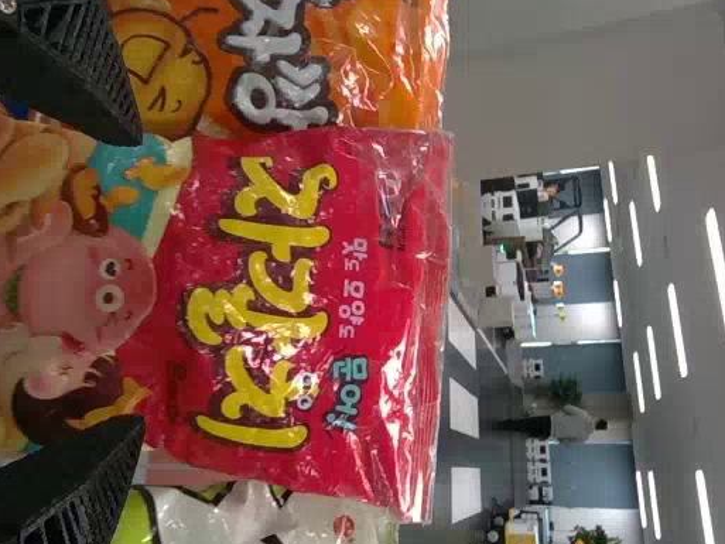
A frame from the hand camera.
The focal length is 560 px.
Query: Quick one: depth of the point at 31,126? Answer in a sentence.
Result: The z-distance from the camera to the point at 31,126 is 24.1 cm.
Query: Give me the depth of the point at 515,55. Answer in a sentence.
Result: In this image, the depth of the point at 515,55 is roughly 177.8 cm.
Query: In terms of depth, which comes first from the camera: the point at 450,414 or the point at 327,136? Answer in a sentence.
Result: Between the point at 450,414 and the point at 327,136, the one closer to the camera is the point at 327,136.
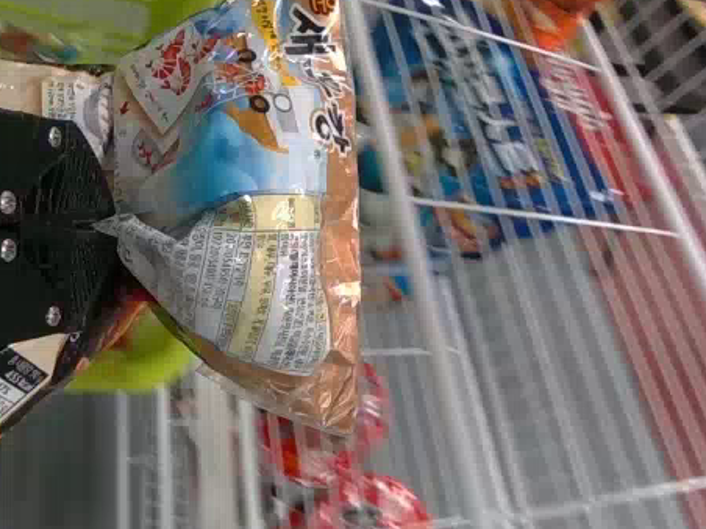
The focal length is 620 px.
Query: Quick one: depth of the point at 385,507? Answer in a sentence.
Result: The z-distance from the camera to the point at 385,507 is 61.7 cm.
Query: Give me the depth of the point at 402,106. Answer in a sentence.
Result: In this image, the depth of the point at 402,106 is roughly 54.9 cm.
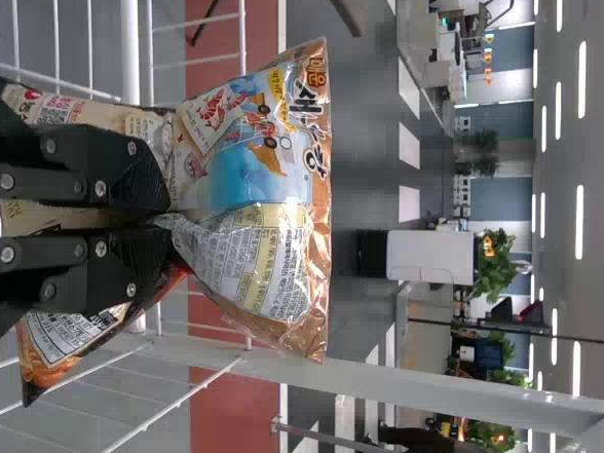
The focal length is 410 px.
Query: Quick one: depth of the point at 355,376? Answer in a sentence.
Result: The z-distance from the camera to the point at 355,376 is 23.5 cm.
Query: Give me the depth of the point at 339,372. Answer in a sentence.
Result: In this image, the depth of the point at 339,372 is roughly 23.9 cm.
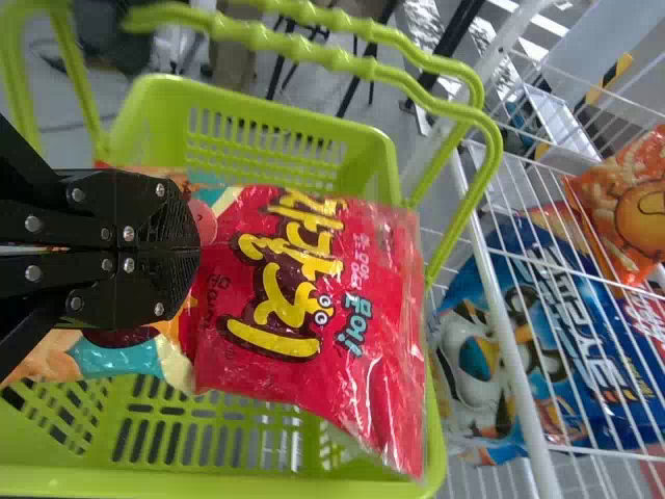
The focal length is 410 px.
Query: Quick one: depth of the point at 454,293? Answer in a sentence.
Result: The z-distance from the camera to the point at 454,293 is 55.6 cm.
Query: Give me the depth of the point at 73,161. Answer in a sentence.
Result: In this image, the depth of the point at 73,161 is roughly 139.7 cm.
